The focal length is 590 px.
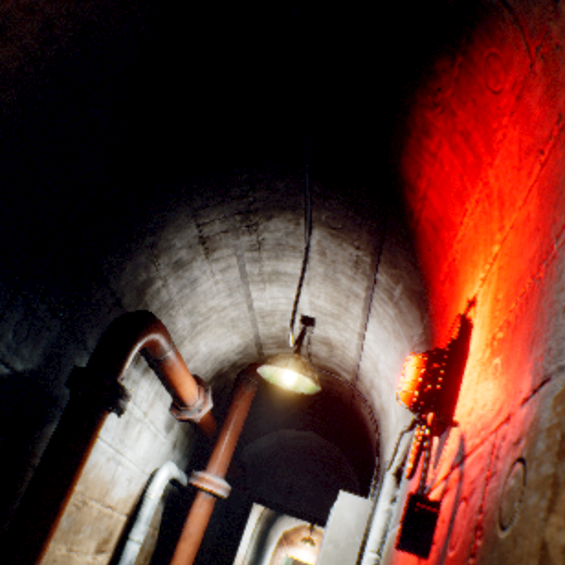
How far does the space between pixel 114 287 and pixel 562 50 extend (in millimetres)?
2290

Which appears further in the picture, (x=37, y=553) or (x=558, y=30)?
(x=37, y=553)

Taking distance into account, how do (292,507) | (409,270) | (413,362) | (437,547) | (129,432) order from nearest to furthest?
1. (437,547)
2. (413,362)
3. (409,270)
4. (129,432)
5. (292,507)

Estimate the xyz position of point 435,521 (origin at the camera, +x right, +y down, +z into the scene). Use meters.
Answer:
(0.37, 0.59, 1.43)

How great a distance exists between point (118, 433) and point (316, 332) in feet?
5.92

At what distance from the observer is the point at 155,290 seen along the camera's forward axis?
11.5 ft

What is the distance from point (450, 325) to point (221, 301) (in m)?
2.09

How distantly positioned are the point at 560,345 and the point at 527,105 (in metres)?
0.94

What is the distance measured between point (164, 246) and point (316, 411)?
12.4ft

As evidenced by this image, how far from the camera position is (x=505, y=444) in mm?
1050

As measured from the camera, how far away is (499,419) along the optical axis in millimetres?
1157

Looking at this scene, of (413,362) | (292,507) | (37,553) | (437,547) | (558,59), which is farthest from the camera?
(292,507)

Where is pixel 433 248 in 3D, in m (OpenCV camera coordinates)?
(0.64, -0.13, 2.67)

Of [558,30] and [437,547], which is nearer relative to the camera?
[437,547]

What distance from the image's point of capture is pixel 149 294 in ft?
11.4

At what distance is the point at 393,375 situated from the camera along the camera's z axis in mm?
3966

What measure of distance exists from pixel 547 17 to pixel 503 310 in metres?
0.69

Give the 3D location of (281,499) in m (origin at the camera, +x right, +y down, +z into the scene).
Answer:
(-0.03, 3.02, 7.83)

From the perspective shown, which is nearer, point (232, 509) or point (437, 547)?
point (437, 547)

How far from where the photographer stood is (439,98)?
2194 millimetres

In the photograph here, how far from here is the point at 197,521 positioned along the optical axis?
467 cm

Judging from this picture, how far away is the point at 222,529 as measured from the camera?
7650 mm

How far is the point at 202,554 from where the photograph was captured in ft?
23.0
